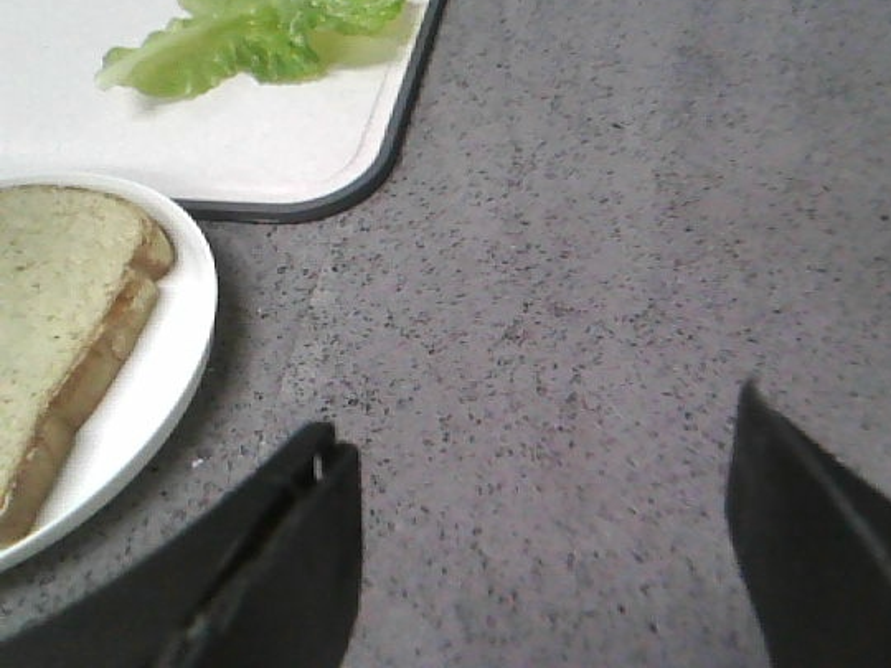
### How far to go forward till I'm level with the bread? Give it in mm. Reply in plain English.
Moving straight along its axis, the tool tip reaches the level of the bread after 195 millimeters.

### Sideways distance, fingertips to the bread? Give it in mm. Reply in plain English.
Laterally, the bread lies away from the gripper tips by 173 millimeters left.

